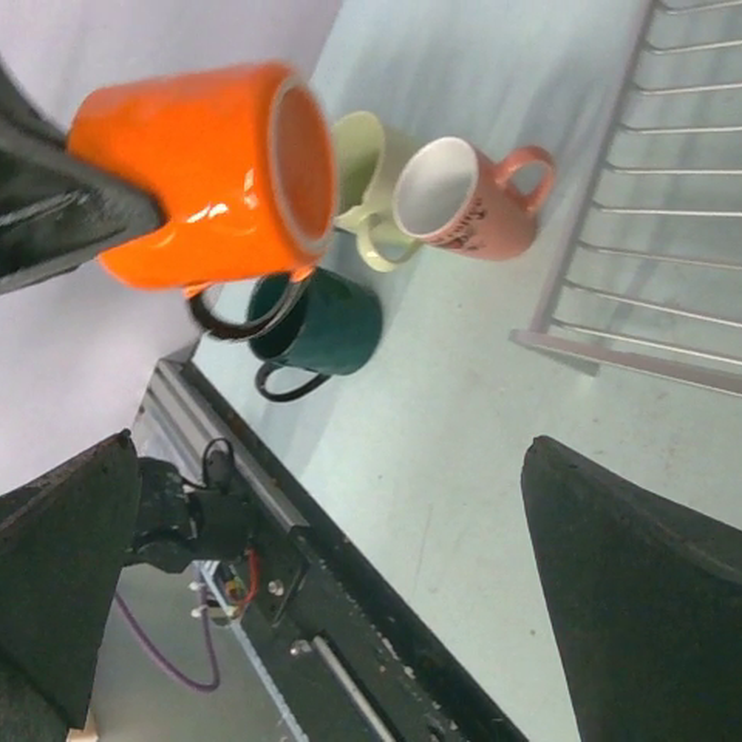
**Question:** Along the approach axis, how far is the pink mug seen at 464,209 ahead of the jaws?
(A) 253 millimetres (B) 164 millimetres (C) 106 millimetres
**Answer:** A

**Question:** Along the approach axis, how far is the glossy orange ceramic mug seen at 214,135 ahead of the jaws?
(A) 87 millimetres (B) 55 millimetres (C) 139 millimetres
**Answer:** C

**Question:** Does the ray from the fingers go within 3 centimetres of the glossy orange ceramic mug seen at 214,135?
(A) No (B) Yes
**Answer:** A

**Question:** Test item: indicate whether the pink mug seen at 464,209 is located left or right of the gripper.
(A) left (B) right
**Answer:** B

